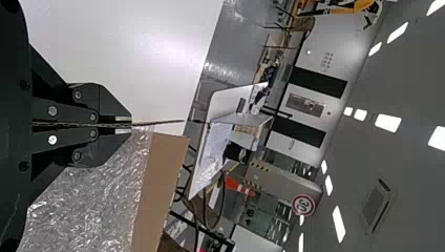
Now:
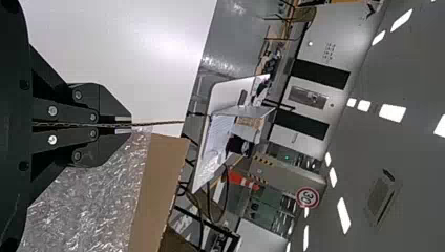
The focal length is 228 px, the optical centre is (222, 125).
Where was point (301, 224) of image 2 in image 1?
[296, 231]
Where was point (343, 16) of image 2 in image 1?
[341, 26]
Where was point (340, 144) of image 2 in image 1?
[337, 152]
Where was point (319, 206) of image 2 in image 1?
[314, 214]
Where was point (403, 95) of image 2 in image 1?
[399, 105]
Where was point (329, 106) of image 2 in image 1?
[325, 114]
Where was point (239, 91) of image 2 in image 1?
[238, 99]
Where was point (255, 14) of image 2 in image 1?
[255, 22]
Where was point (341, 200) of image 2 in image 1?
[337, 208]
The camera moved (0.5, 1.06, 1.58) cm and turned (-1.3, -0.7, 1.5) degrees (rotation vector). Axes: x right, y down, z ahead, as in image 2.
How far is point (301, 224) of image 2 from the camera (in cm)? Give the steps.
In image 1: (296, 231)
Lens distortion: small
Corrected for the turn = (296, 231) rotated by (1.3, 0.7, -1.5) degrees = (301, 223)
Shift in y = 223 - 224 = -1 px, too small to triangulate
Depth by eye ≈ 886.6 cm
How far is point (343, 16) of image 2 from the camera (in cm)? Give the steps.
In image 1: (341, 26)
Lens distortion: small
Corrected for the turn = (341, 26) rotated by (1.3, 0.7, -1.5) degrees = (343, 16)
Shift in x = 343 - 343 = 0 px, too small to triangulate
Depth by eye ≈ 847.9 cm
